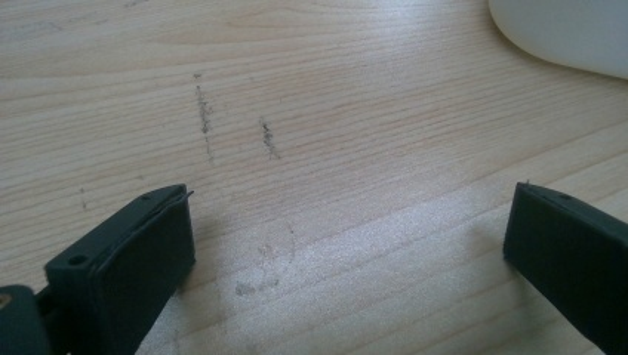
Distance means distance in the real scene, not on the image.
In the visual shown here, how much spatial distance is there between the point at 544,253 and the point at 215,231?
87mm

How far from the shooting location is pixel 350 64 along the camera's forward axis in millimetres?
131

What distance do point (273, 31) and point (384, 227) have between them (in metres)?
0.097

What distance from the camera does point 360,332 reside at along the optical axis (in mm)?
88

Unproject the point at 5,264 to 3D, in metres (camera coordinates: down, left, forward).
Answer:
(0.026, 0.094, 0.097)

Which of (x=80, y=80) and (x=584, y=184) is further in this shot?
(x=80, y=80)

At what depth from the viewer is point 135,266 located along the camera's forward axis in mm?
64

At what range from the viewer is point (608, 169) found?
0.110 meters

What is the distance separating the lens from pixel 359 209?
104 millimetres

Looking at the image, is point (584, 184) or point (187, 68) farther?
point (187, 68)

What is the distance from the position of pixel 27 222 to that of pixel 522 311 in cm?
15.3

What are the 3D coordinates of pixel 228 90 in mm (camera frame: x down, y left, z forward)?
(-34, 34, 125)

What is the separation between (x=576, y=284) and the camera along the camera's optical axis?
2.48 inches

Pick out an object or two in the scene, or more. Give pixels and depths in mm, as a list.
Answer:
- white tub [563,34]: 138 mm

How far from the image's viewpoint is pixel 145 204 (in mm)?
75

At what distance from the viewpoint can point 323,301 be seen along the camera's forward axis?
0.092 metres

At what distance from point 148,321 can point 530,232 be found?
0.087 meters

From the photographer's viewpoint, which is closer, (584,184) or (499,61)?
(584,184)
